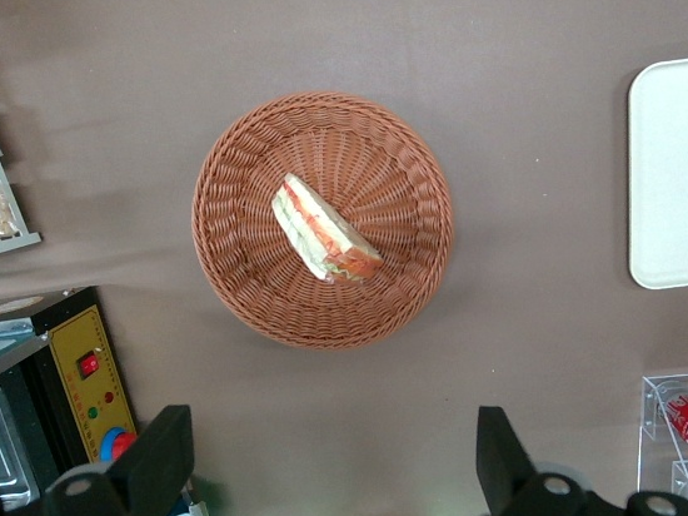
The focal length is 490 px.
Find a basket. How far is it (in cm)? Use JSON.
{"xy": [242, 266], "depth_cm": 59.1}
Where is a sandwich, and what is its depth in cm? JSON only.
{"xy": [325, 229], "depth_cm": 49.0}
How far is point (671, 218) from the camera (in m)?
0.58
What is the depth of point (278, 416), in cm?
66.4
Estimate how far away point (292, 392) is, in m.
0.65
